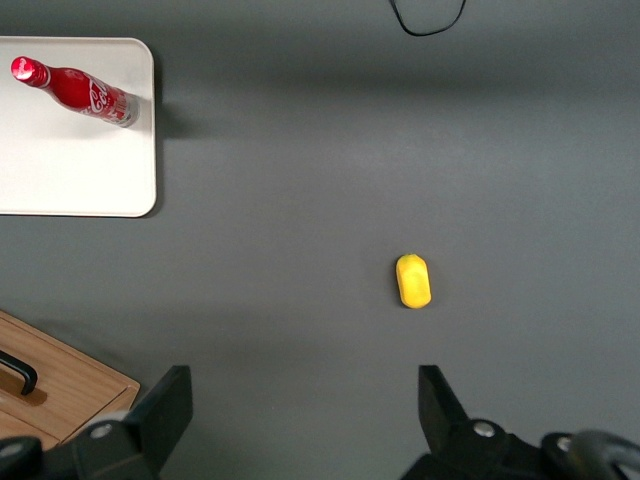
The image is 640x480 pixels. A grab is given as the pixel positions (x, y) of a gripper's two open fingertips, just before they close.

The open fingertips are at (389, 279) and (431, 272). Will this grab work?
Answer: Yes

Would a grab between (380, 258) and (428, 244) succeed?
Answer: No

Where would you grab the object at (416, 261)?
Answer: [[390, 283], [431, 276]]

